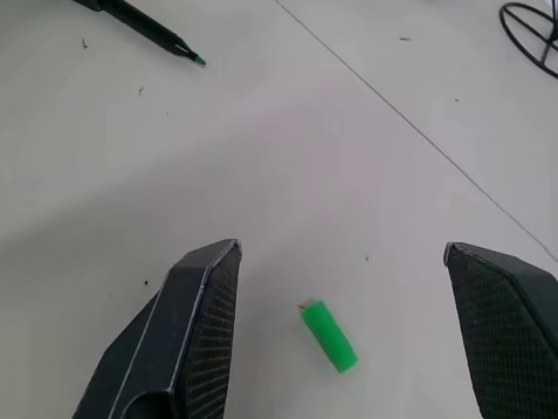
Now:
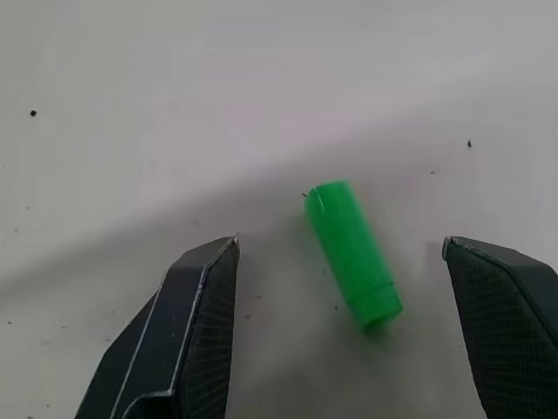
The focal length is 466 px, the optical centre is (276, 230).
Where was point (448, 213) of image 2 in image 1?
[365, 308]
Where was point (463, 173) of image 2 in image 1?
[367, 282]
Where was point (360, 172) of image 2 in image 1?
[320, 293]
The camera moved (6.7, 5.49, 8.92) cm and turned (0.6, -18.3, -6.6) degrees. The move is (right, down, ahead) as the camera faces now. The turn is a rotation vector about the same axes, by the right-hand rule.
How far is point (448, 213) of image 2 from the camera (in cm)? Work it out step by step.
Match in image 1: (365, 308)
Lens distortion: small
With the camera's turn undone = (365, 308) rotated by (-0.6, 18.3, 6.6) degrees = (524, 343)
Shift in y = 343 - 213 = 130 px
Pixels from centre = 343 - 230 = 113 px
Depth = (focal length * move down - pixels from centre * move ahead) / shift = (466 * 5.49 - 113 * 8.92) / 130 = (2558.34 - 1007.96) / 130 = 1550.38 / 130 = 11.9 cm
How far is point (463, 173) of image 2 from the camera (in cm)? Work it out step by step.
Match in image 1: (367, 282)
Lens distortion: small
With the camera's turn undone = (367, 282) rotated by (-0.6, 18.3, 6.6) degrees = (530, 314)
Shift in y = 314 - 173 = 141 px
Pixels from centre = 314 - 230 = 84 px
Depth = (focal length * move down - pixels from centre * move ahead) / shift = (466 * 5.49 - 84 * 8.92) / 141 = (2558.34 - 749.28) / 141 = 1809.06 / 141 = 12.8 cm
